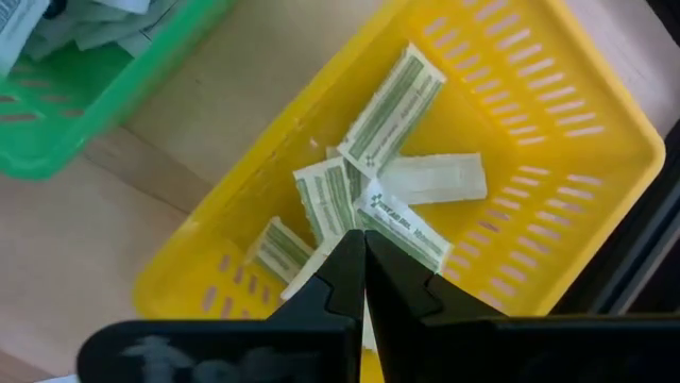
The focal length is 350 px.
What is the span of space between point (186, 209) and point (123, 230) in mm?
26

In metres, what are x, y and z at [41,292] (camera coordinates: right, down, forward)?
(-0.117, 0.040, 0.136)

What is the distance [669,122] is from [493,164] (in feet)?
0.394

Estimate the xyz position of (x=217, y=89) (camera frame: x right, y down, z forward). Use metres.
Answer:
(-0.049, -0.041, 0.142)

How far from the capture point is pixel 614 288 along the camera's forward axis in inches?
7.12

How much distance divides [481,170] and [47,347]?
0.203 meters

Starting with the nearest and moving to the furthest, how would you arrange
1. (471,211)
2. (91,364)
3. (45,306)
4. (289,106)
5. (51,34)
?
(91,364) → (289,106) → (51,34) → (45,306) → (471,211)

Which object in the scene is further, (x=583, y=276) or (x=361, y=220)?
(x=583, y=276)

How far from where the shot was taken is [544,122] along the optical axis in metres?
0.148

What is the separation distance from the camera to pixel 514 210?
0.158m

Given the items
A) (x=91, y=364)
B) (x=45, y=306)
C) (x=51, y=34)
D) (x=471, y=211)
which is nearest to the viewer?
(x=91, y=364)

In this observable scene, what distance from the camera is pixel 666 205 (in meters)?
0.181

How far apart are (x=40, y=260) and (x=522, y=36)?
0.200m

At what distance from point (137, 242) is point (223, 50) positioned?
8.6 cm

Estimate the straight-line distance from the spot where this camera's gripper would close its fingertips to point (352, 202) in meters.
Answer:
0.040

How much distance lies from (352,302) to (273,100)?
0.106 meters

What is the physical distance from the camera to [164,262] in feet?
0.296

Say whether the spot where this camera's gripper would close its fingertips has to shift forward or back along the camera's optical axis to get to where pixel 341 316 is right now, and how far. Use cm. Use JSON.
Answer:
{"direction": "back", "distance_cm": 5.0}

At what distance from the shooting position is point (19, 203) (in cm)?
13.0

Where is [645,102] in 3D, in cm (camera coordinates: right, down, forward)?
(17.4, -4.9, 19.3)

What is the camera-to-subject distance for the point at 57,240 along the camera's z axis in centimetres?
13.5

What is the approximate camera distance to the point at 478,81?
15.3 cm

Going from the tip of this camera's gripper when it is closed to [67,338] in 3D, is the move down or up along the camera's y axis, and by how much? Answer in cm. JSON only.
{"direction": "down", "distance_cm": 4.2}

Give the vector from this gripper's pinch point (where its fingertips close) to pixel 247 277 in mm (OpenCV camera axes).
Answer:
(-47, 16, 29)

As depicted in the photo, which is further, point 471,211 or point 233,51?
point 471,211

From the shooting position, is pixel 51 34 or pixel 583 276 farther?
pixel 583 276

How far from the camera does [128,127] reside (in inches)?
5.34
